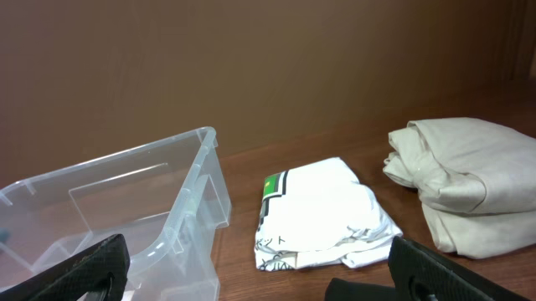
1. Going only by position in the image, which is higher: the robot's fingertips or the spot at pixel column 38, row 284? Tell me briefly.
In the image, the robot's fingertips appear higher than the spot at pixel column 38, row 284.
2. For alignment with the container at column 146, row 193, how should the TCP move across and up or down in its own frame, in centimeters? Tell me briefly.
Shift 21.0 cm to the left and 19.4 cm down.
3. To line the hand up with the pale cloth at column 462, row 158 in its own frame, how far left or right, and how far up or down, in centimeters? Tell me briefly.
Shift 22.0 cm to the right and 6.4 cm down.
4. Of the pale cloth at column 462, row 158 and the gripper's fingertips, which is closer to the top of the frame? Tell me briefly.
The pale cloth at column 462, row 158 is closer to the top edge than the gripper's fingertips.
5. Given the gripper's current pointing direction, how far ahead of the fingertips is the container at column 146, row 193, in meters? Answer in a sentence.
Projected onto the approach axis, the distance from the fingertips to the container at column 146, row 193 comes to 0.323 m.
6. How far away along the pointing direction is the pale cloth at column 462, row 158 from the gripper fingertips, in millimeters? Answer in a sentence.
Counting only the direction the gripper points, the pale cloth at column 462, row 158 is ahead of the jaw tips by 201 mm.
